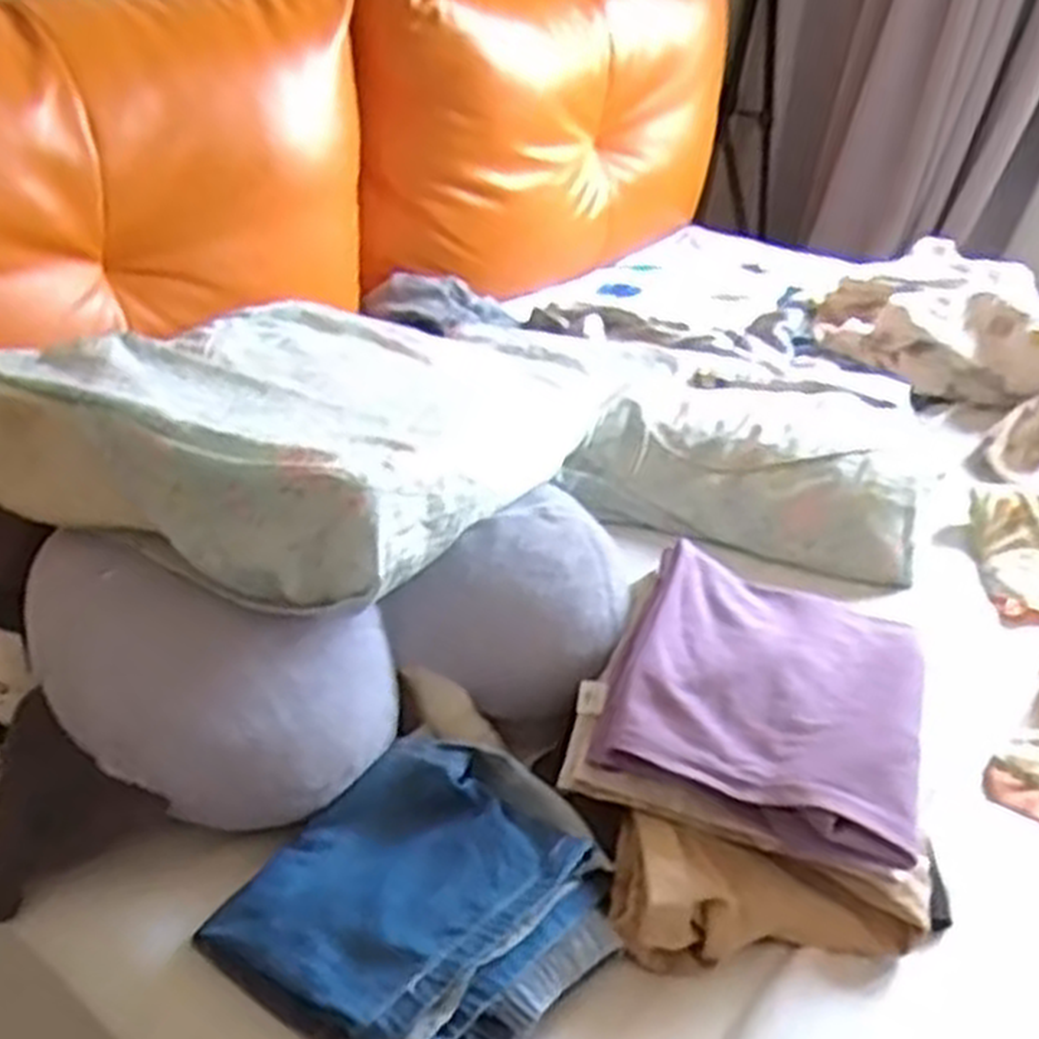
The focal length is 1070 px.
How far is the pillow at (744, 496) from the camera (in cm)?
117.2
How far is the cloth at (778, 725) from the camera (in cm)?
75.8
